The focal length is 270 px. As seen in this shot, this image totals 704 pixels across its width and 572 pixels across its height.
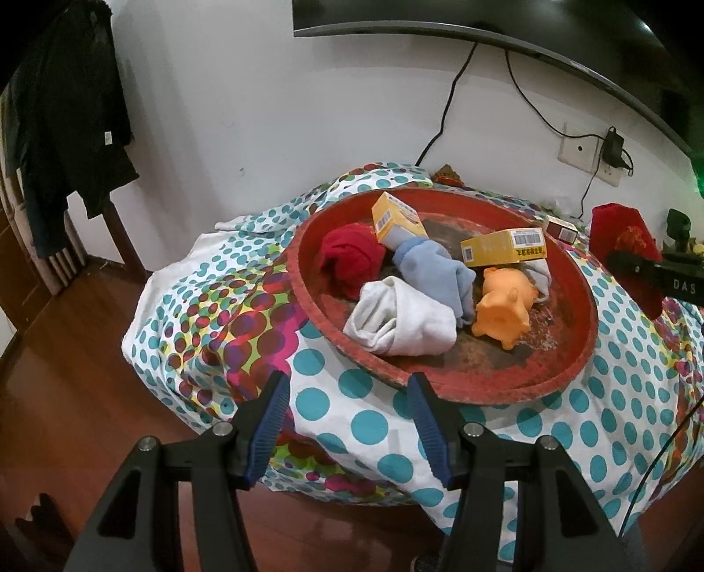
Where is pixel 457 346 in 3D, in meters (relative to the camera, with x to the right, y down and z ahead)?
(0.090, 0.034, 0.206)

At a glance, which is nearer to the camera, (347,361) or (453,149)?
(347,361)

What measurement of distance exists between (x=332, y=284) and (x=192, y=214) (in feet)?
2.591

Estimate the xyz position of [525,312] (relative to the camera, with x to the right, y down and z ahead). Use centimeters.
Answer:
(14.0, 0.7, 17.9)

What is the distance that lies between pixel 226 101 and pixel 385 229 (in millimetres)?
580

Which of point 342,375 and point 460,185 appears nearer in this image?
point 342,375

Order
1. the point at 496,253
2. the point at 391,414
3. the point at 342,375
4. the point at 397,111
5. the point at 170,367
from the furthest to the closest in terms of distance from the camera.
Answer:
1. the point at 397,111
2. the point at 170,367
3. the point at 496,253
4. the point at 342,375
5. the point at 391,414

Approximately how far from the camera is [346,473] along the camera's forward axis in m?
0.250

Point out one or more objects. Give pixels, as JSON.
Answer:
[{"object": "tray", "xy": [439, 383]}]

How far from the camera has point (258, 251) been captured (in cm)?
49.3

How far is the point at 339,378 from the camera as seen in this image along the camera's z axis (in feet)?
0.621

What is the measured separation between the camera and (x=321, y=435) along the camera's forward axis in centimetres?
16.5

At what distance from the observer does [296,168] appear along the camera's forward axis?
571 millimetres

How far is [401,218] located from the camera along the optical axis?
0.875 ft

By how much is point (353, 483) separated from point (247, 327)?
0.203 meters

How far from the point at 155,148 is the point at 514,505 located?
1.115 m

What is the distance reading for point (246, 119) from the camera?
50.6 centimetres

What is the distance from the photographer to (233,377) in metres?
0.199
